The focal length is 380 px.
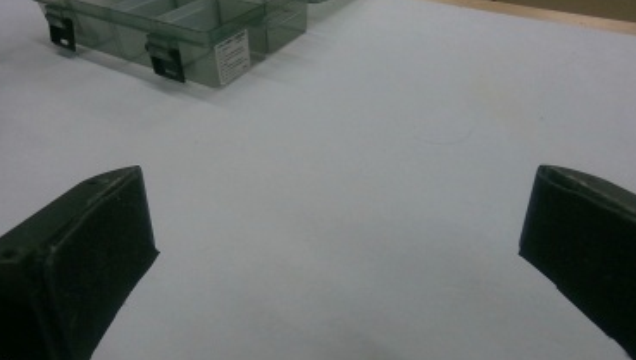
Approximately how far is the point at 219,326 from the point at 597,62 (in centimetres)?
33.2

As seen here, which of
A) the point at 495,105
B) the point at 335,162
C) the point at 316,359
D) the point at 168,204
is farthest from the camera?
the point at 495,105

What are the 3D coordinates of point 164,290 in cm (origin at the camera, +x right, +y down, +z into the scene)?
(-6.3, 4.6, 15.2)

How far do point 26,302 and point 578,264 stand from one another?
97 millimetres

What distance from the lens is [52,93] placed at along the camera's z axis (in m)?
0.265

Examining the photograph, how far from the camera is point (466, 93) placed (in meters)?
0.264

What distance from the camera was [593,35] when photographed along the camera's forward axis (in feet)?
1.096

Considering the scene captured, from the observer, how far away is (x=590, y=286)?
0.074 meters

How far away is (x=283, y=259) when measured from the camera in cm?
16.4

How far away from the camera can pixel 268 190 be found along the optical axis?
0.639 ft

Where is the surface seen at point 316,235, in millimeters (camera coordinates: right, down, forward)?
(-1, 26, 173)

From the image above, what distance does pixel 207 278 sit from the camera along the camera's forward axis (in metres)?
0.156

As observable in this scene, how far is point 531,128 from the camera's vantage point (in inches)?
9.22

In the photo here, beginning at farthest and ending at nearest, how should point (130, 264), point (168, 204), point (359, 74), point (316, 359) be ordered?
point (359, 74)
point (168, 204)
point (316, 359)
point (130, 264)

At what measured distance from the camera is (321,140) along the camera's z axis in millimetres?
226

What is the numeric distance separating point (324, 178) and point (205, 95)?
0.119 metres

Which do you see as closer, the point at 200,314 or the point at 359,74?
the point at 200,314

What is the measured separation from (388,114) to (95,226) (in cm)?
20.7

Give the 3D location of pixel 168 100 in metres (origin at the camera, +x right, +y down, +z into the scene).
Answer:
(-0.104, -0.055, 0.258)

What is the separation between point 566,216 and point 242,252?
12.5 centimetres

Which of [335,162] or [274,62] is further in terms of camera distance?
[274,62]

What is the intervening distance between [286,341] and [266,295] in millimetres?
21

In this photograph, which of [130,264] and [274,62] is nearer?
[130,264]
